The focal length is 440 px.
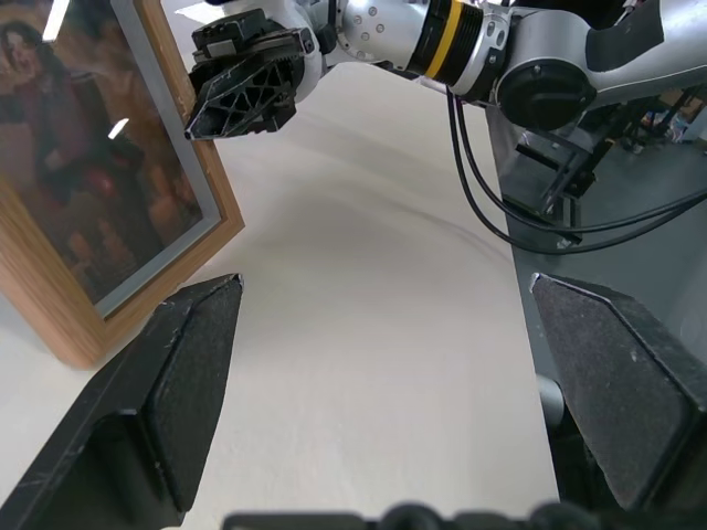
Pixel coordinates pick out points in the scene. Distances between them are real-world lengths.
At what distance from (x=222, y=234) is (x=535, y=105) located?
228 mm

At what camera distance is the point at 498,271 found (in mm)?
384

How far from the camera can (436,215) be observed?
42.1 cm

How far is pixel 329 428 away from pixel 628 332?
18.9cm

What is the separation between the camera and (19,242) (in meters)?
0.182

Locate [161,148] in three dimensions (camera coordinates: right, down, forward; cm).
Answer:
(-10.8, -6.7, 24.4)

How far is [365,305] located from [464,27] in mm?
197

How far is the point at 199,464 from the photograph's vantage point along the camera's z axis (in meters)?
0.075

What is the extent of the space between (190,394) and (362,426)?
18.6 cm

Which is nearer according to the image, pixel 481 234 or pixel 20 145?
pixel 20 145

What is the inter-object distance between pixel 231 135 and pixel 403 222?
0.612 ft

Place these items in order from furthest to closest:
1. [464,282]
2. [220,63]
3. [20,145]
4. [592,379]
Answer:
[464,282]
[220,63]
[20,145]
[592,379]

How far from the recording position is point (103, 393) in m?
0.062

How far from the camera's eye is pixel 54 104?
0.195m

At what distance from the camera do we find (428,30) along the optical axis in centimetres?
28.4

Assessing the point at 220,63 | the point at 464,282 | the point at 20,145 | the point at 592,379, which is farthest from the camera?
the point at 464,282

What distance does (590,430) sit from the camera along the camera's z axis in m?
0.080

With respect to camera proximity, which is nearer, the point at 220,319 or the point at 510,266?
the point at 220,319

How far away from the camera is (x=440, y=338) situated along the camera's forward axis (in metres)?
0.305

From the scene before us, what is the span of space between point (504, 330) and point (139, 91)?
286mm

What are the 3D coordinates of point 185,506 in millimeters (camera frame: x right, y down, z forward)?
(-27, 39, 70)

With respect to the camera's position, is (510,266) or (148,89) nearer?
(148,89)

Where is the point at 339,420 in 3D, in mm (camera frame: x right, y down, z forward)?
(-8, 85, 240)
